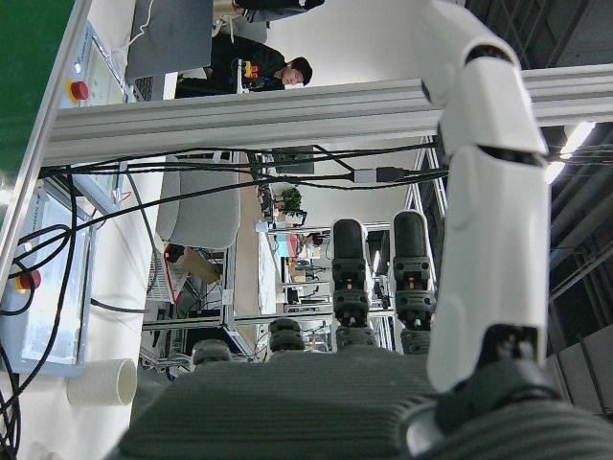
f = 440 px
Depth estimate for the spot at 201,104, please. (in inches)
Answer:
approx. 19.0 in
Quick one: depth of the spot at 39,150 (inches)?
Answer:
approx. 12.3 in
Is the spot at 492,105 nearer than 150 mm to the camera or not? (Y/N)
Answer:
Y
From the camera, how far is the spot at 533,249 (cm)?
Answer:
approx. 7.1 cm
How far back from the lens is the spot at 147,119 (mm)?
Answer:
approx. 479 mm
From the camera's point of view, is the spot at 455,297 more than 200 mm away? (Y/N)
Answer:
N
